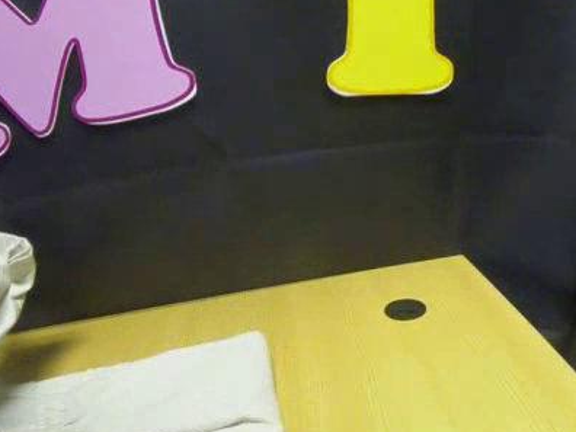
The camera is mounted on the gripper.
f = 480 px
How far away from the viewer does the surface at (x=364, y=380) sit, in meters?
About 0.447 meters.
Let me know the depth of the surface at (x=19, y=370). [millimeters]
It's about 585 millimeters away.
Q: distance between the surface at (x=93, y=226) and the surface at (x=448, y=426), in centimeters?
approx 52.6 centimeters
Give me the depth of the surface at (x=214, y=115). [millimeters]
The depth is 560 millimeters.
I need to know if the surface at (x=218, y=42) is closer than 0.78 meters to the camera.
Yep
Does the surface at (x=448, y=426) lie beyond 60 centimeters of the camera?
Nope
